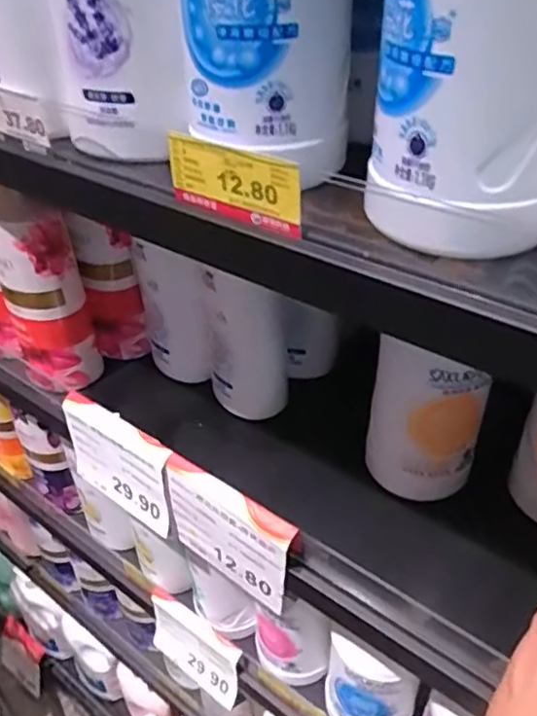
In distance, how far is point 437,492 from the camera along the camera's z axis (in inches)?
21.28

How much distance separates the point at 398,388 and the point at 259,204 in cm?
22.0

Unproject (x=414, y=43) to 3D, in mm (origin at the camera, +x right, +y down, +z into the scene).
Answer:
(59, -127, 249)

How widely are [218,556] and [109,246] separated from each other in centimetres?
32.9

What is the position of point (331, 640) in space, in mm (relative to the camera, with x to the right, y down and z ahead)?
(62, 281, 604)

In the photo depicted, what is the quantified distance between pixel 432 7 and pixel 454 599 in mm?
400

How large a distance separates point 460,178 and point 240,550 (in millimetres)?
376

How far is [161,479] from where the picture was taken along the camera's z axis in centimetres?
56.3

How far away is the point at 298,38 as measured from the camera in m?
0.30

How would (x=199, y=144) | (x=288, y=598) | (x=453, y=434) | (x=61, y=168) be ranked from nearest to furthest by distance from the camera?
(x=199, y=144) → (x=61, y=168) → (x=453, y=434) → (x=288, y=598)

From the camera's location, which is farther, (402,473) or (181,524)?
(181,524)

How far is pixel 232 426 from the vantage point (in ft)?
2.06

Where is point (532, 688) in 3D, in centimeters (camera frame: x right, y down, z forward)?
(13.2, 16.5, 30.4)

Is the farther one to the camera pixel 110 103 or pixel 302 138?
pixel 110 103

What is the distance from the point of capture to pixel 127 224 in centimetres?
39.8

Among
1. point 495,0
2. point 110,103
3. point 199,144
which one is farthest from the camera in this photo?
point 110,103

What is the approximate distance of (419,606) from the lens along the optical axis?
0.46 metres

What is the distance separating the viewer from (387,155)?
29.3 cm

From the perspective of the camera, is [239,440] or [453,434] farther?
[239,440]

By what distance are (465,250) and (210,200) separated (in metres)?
0.14

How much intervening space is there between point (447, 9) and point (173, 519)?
487 millimetres

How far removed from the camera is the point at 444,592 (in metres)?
0.47

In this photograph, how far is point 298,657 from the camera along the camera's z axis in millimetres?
675
